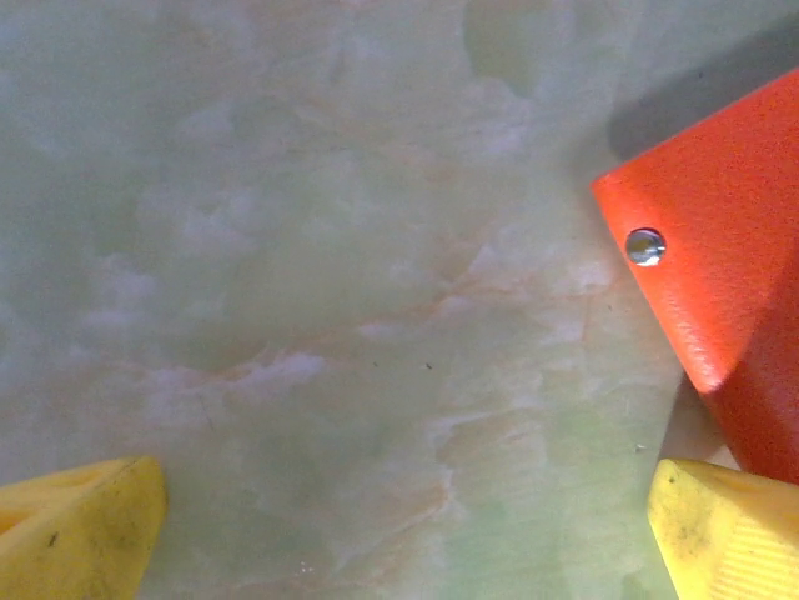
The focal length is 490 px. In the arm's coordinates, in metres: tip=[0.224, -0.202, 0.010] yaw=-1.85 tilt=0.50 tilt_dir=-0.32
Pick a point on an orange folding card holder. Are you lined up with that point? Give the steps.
Orange folding card holder: pixel (717, 188)
Spot straight below the gripper: (405, 453)
Offset right in the picture ≈ 0.051 m
Offset up in the picture ≈ 0.048 m
Picture right, in the arm's axes = (cos(yaw), sin(yaw)) = (cos(-1.85), sin(-1.85)) = (-0.276, -0.961)
Picture up, in the arm's axes = (-sin(yaw), cos(yaw)) = (0.961, -0.276)
Move = offset right × picture right + offset up × picture up = 0.051 × (-0.276, -0.961) + 0.048 × (0.961, -0.276) = (0.032, -0.062) m
Goal = tip + move = (0.224, -0.202) + (0.032, -0.062) = (0.256, -0.264) m
Distance to move = √(0.032² + (-0.062)²) = 0.070 m
Lined up (within 0.02 m)? 0.070 ≥ 0.02, so no
